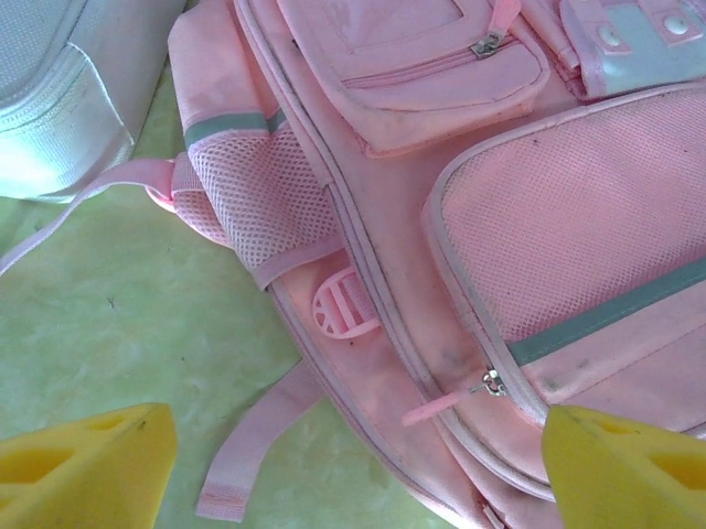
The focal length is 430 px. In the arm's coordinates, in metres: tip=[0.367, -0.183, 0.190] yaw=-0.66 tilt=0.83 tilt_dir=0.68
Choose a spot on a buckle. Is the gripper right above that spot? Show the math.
Buckle: at (344, 303)
Going straight down, the gripper lands at: (288, 395)
Error right in the image ≈ 0.017 m
Error up in the image ≈ 0.043 m
Image right, in the arm's axes = (cos(yaw), sin(yaw)) = (cos(-0.66), sin(-0.66)) = (0.790, -0.613)
Image up, in the arm's axes = (-sin(yaw), cos(yaw)) = (0.613, 0.790)
Move = error right × image right + error up × image up = 0.017 × (0.790, -0.613) + 0.043 × (0.613, 0.790) = (0.040, 0.024) m
Goal = tip + move = (0.367, -0.183) + (0.040, 0.024) = (0.407, -0.159) m
Distance to move = √(0.040² + 0.024²) = 0.047 m
Lined up (within 0.02 m)? 0.047 ≥ 0.02, so no
